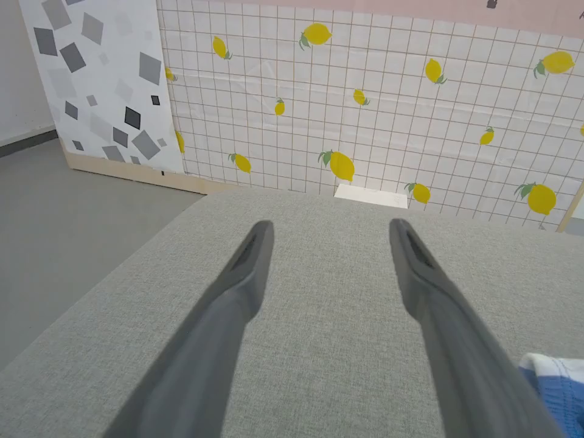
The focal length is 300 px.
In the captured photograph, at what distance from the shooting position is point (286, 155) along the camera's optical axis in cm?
96.1

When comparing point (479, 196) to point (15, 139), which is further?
point (15, 139)

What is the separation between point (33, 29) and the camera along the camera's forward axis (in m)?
0.981

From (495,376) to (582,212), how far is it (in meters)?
1.284

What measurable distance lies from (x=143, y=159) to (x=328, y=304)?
1091 millimetres

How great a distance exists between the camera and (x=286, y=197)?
1.476ft

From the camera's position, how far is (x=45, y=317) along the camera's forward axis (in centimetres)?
72.4

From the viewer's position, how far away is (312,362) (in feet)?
0.726

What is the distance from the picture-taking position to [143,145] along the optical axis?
43.51 inches

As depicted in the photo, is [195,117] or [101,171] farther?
[101,171]

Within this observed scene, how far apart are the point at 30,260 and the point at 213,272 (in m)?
0.868

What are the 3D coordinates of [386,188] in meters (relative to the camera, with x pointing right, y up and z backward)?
(0.294, 0.096, -0.916)

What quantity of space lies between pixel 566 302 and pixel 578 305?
0.033 ft

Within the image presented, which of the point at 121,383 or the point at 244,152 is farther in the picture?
the point at 244,152

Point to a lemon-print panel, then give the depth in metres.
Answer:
(389, 110), 0.796 metres

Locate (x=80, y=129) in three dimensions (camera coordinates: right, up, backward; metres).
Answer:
(-0.787, 0.336, -1.154)

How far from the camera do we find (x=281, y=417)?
193mm

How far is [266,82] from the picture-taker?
857 mm
